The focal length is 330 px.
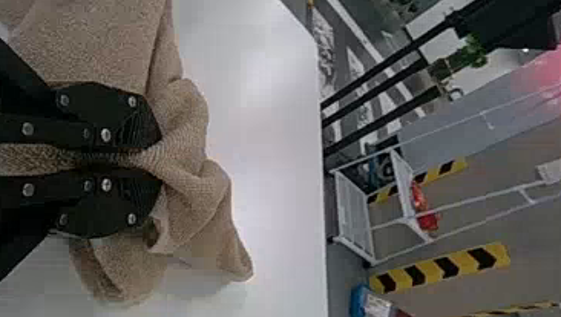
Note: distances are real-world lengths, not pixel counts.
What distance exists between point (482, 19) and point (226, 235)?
6.284 ft

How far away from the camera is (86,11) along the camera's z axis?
0.757 feet

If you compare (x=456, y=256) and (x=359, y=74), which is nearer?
(x=456, y=256)

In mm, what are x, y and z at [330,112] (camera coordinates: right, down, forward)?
(429, -398, 2886)

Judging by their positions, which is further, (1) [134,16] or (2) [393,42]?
(2) [393,42]

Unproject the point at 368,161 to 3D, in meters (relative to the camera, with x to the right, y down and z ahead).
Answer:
(0.727, 0.025, 2.760)

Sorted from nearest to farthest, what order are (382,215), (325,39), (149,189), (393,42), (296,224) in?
(149,189) < (296,224) < (382,215) < (325,39) < (393,42)

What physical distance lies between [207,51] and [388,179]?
7.556 feet

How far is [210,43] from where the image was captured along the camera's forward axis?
0.50 m

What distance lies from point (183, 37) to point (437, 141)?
7.743 feet

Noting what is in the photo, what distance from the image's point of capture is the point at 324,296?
0.43 m

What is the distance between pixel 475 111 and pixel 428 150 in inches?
17.31

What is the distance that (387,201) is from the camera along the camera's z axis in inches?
94.52

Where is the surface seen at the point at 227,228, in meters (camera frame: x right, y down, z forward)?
(-0.046, 0.061, 0.285)

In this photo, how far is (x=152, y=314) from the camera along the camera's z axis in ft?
0.86

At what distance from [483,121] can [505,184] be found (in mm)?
526

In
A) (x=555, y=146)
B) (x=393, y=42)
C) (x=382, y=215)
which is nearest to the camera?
(x=555, y=146)

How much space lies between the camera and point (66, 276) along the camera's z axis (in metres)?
0.23

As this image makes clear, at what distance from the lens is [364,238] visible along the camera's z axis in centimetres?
222.5

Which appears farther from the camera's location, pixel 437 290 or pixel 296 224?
pixel 437 290

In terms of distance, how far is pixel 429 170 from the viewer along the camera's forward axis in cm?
232.6

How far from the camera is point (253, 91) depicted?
20.90 inches

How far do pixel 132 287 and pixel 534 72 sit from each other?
2.81 m
